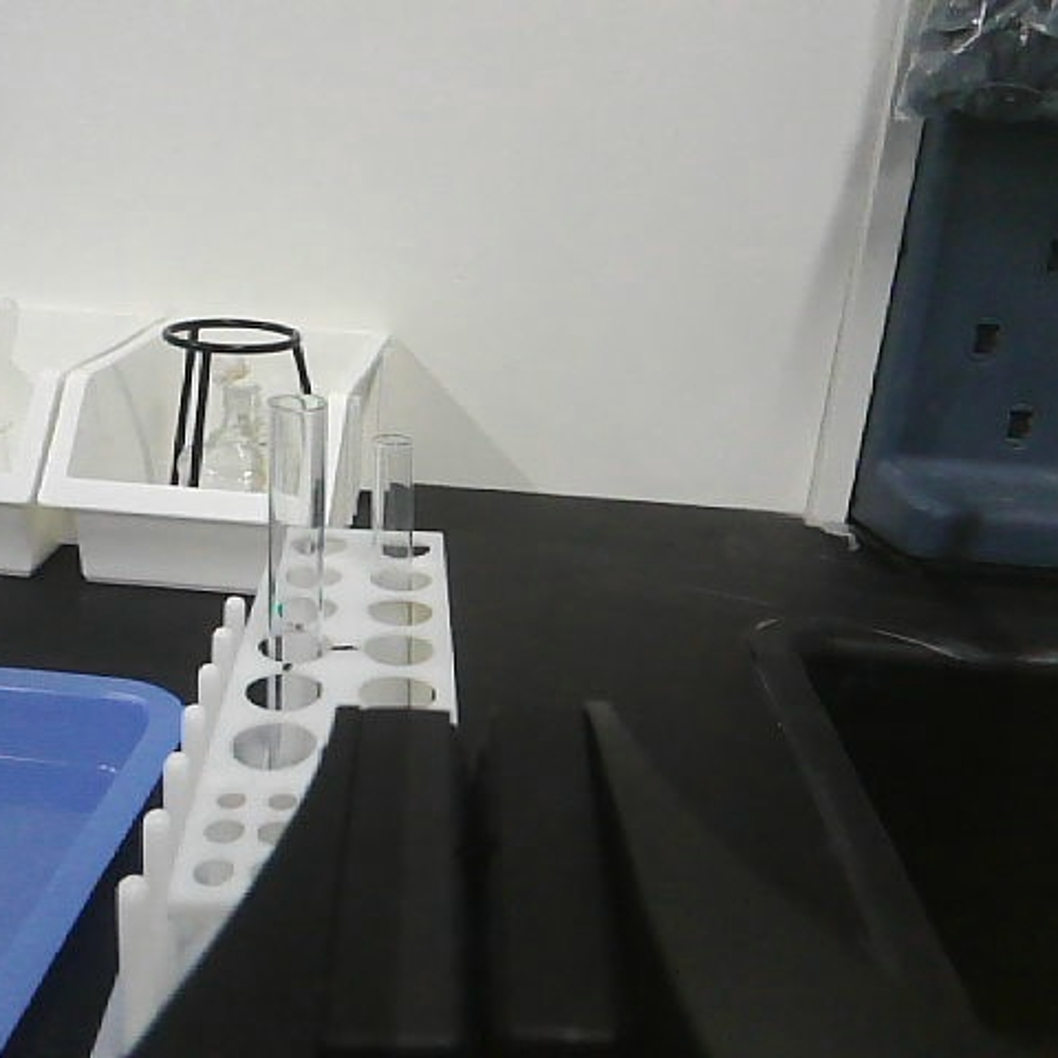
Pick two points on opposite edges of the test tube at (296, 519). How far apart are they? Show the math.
True size: about 8.7 cm
Edge pixels: (294, 662), (298, 395)
Size in the image = sqrt((298 - 294)^2 + (662 - 395)^2) = 267 px
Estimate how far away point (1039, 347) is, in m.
0.725
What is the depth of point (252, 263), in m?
0.766
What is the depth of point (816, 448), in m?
0.787
